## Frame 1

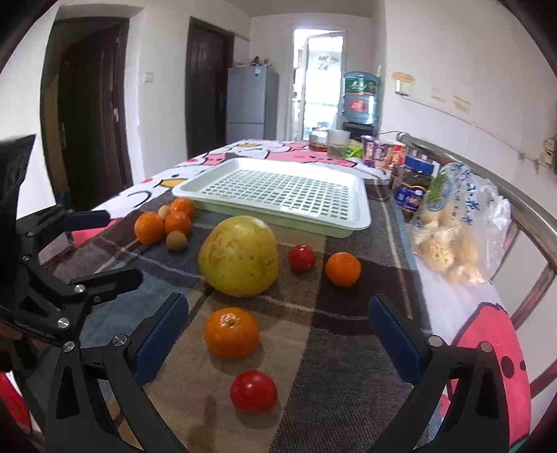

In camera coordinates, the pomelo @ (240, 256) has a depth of 164mm.
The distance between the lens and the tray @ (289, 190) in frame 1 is 407mm.
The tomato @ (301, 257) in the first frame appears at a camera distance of 222mm.
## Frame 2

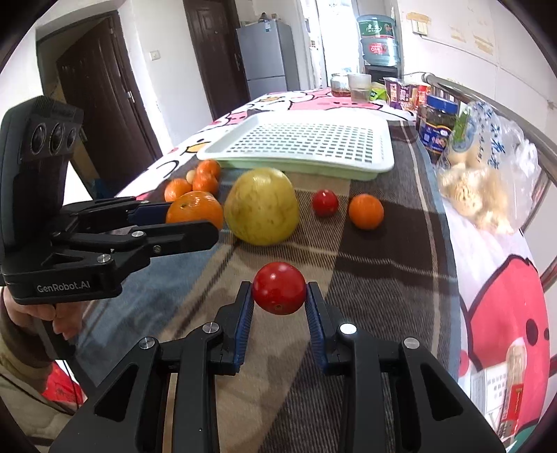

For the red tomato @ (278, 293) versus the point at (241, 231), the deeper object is the point at (241, 231).
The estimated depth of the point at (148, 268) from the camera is 217mm.
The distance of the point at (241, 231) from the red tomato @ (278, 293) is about 100mm.
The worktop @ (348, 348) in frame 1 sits 152mm from the camera.
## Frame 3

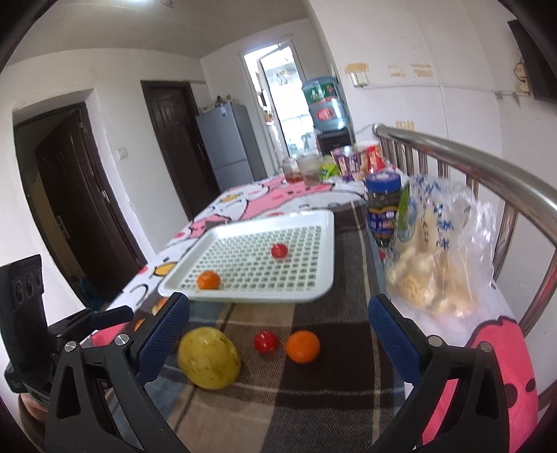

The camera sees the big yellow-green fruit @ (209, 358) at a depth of 175mm.
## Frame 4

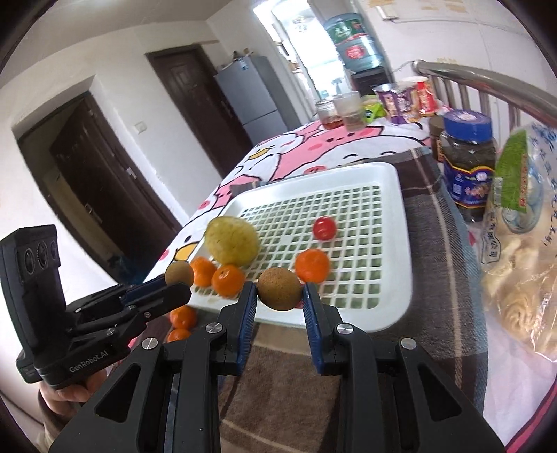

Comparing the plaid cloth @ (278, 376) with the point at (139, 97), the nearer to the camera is the plaid cloth @ (278, 376).
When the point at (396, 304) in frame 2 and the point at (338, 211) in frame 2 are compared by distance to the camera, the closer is the point at (396, 304) in frame 2.
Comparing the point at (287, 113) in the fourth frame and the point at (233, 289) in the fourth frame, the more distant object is the point at (287, 113) in the fourth frame.
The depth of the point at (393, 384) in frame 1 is 119mm.
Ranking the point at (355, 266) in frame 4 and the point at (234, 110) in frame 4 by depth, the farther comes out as the point at (234, 110) in frame 4.
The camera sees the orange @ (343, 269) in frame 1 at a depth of 204mm.
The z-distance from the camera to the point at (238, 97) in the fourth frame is 2103mm.
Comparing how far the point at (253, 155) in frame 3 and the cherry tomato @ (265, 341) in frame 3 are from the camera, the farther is the point at (253, 155) in frame 3.
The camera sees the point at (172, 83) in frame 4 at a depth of 1580mm.
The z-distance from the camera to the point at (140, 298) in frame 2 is 188mm.
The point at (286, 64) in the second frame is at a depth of 1949mm.
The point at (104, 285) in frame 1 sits 100mm from the camera.
